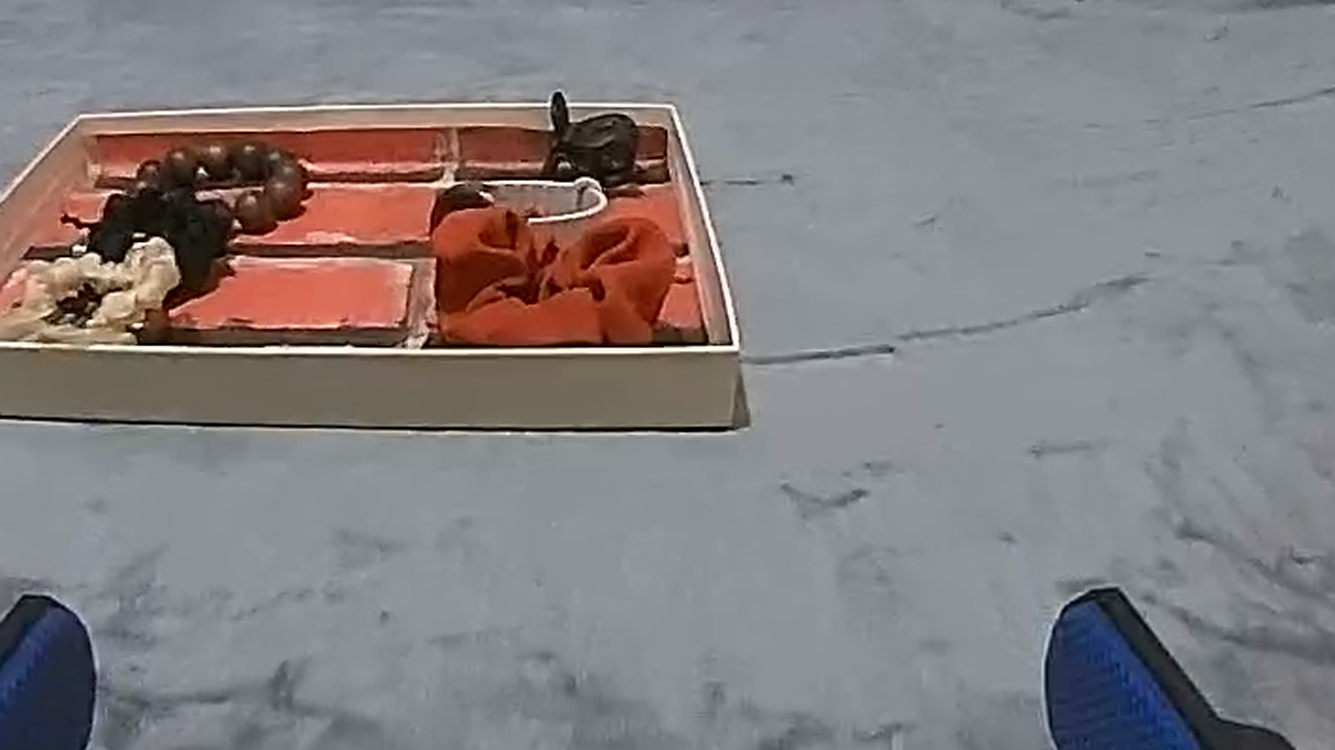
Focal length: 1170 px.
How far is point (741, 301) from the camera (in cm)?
50.4
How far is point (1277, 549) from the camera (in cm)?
34.2
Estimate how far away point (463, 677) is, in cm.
31.5
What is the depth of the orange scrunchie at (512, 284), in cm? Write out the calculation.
Actual span ≈ 9.2 cm
Edge pixels: (435, 277), (675, 277)
Span in the image = 675 − 435 = 240 px
Distance from the camera = focal length × actual span ÷ span in the image = 1170 × 9.2 ÷ 240 = 44.9 cm
